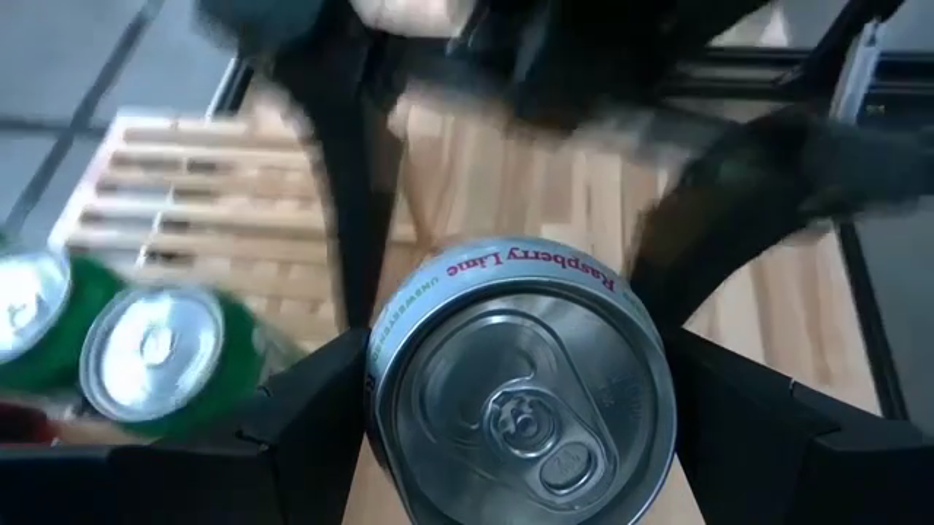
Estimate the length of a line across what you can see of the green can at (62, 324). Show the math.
Physical size ≈ 5.4 cm
Edge pixels: (62, 254), (62, 387)
Apparent size = 387 − 254 = 133 px
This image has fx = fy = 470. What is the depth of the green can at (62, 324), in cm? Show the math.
Depth = focal length × physical size / apparent size = 470 × 5.4 / 133 = 19.1 cm
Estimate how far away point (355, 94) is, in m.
0.121
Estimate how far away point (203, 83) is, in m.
1.800
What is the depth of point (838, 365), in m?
0.441
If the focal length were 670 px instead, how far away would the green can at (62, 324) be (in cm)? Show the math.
Depth = focal length × physical size / apparent size = 670 × 5.4 / 133 = 27.2 cm
